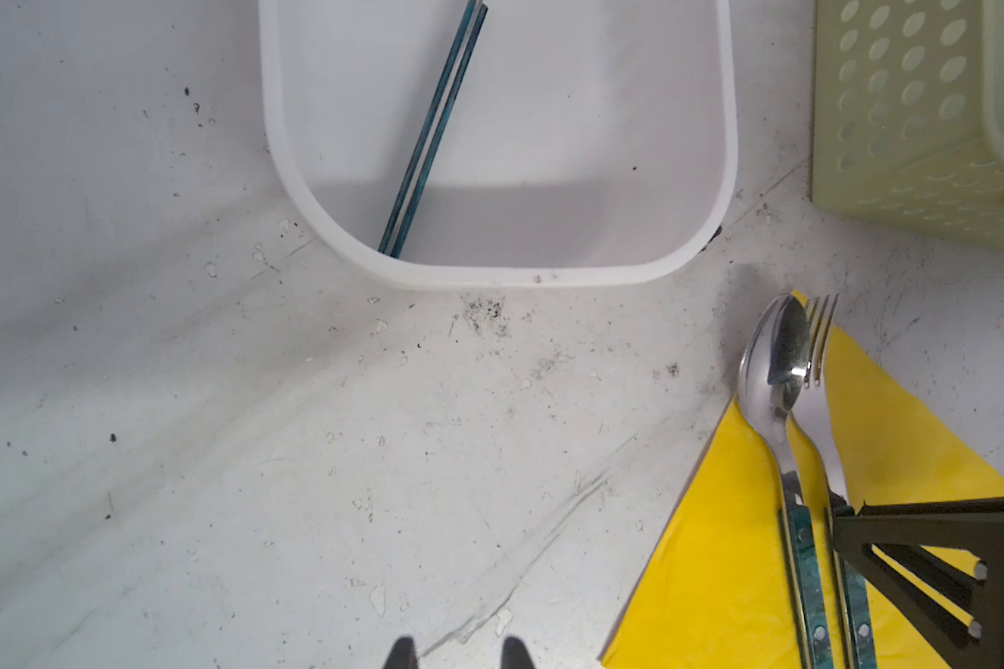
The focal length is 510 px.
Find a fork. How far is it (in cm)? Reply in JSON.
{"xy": [812, 409], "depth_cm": 26.4}
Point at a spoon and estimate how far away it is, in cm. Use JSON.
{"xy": [777, 355], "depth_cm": 23.8}
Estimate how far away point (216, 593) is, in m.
0.199
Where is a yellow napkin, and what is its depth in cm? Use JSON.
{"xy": [701, 648], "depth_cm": 24.4}
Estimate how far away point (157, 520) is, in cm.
19.6
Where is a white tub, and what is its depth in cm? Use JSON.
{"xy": [580, 188], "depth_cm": 24.2}
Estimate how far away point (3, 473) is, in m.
0.185
